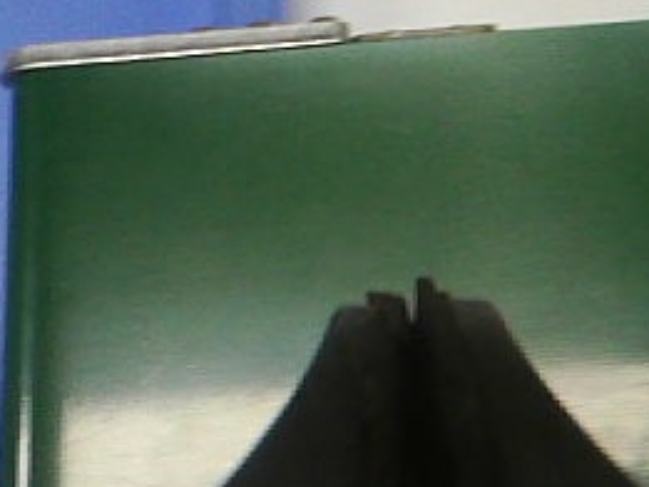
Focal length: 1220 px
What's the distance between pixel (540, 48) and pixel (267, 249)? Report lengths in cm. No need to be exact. 7
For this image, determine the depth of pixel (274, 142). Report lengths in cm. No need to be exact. 27
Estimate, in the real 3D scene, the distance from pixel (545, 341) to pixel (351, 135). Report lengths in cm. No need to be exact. 6
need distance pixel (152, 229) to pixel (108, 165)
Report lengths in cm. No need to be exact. 2
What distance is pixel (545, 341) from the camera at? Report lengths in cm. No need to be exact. 26
